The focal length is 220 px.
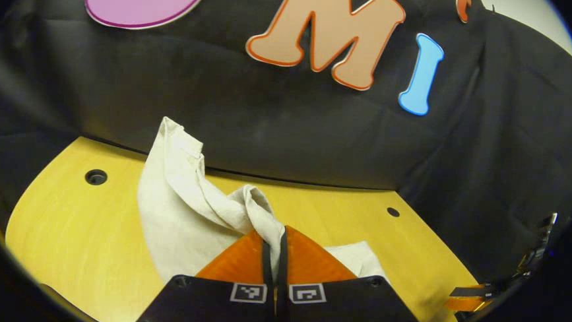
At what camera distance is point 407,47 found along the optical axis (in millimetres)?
363

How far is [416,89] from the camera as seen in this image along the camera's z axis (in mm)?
449

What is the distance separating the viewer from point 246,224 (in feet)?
0.452

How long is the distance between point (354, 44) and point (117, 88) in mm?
478

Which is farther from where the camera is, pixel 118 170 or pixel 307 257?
pixel 118 170

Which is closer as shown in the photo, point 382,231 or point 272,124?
point 272,124

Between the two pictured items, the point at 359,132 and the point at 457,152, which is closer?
the point at 359,132

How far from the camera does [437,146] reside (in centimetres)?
65.7

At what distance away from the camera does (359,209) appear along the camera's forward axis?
23.83 inches

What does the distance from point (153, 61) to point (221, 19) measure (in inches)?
5.72

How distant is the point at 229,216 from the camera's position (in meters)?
0.137

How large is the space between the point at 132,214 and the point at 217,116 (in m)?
0.285

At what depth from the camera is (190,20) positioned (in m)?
0.244

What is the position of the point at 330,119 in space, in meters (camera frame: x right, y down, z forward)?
(0.102, -0.105, 0.458)

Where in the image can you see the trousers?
(187, 204)

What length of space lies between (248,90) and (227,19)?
156 mm

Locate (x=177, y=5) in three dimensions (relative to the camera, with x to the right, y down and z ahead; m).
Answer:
(-0.175, -0.276, 0.214)

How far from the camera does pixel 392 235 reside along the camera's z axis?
53.6 cm
